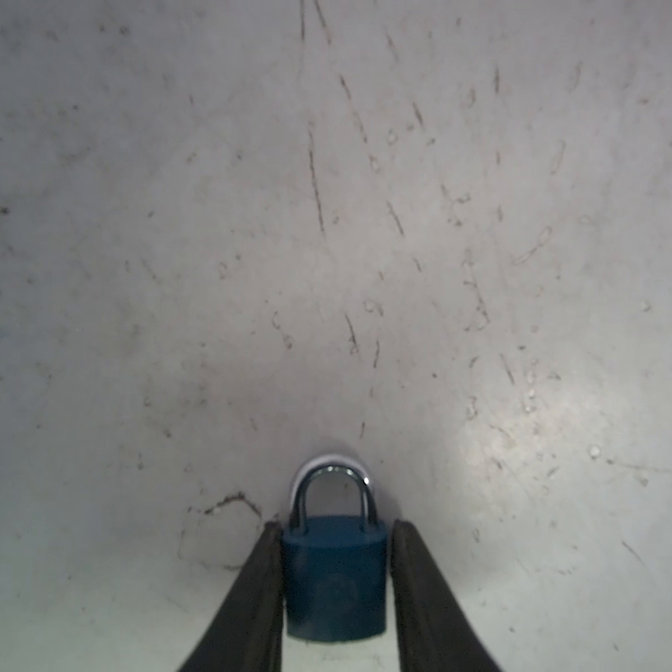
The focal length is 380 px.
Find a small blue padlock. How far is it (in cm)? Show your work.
Location: (332, 547)
Endpoints: (282, 547), (386, 549)
Size in pixels = sqrt((386 - 282)^2 + (549 - 547)^2) = 104 px
Physical size: about 2.4 cm
Depth = focal length * physical size / size in pixels = 380 * 2.4 / 104 = 8.8 cm
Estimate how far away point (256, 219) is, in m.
0.09
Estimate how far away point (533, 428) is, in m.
0.09
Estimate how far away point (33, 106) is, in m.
0.09
